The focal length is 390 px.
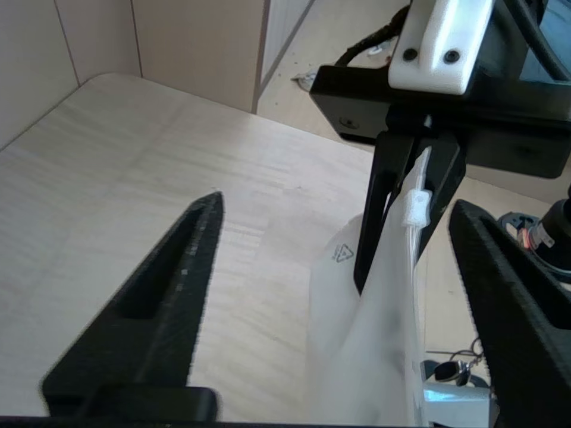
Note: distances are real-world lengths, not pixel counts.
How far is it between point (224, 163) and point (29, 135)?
0.16 metres

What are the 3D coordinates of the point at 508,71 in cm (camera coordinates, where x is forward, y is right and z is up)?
(16.5, 9.8, 6.3)

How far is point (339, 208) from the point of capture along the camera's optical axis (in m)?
0.34

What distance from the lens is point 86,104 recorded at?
0.37 metres

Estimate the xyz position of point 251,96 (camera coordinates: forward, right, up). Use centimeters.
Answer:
(38.5, -3.3, 11.5)

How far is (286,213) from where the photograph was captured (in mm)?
330

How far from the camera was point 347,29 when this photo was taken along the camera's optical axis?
80.30 inches

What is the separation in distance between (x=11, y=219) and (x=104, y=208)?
6.1 centimetres

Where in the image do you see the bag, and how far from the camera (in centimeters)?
(364, 333), 13.4 centimeters

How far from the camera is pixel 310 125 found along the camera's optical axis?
5.035 ft

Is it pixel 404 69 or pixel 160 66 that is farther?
pixel 160 66

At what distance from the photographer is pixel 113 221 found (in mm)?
303

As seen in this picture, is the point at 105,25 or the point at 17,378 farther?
the point at 105,25

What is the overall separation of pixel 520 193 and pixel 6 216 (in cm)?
166.3

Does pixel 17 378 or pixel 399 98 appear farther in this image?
pixel 17 378

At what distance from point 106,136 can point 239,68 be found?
5.32 inches

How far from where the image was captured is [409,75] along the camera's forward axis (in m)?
0.15

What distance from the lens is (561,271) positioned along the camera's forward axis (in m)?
0.50
